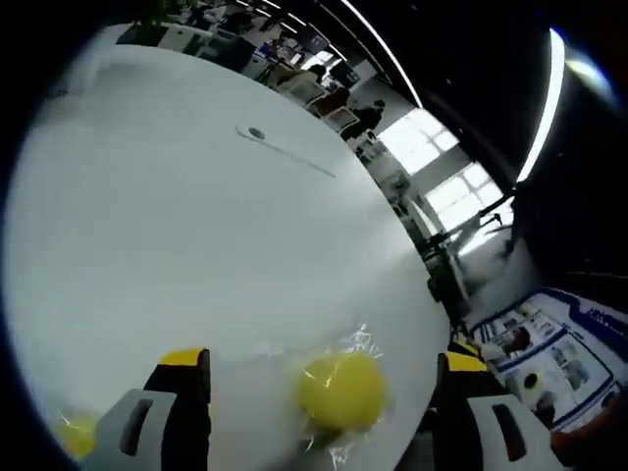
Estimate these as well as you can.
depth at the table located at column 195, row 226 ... 0.164 meters
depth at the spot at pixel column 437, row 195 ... 4.092 meters
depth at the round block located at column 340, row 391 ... 0.137 meters
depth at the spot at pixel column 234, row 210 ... 0.210 meters
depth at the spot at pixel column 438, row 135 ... 3.971 meters
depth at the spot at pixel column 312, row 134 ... 0.624 meters
